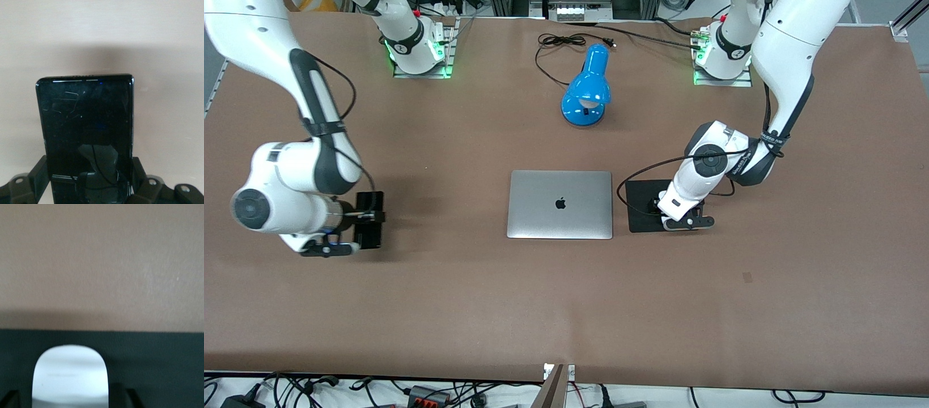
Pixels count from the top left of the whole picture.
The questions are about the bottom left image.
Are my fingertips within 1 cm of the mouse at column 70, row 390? no
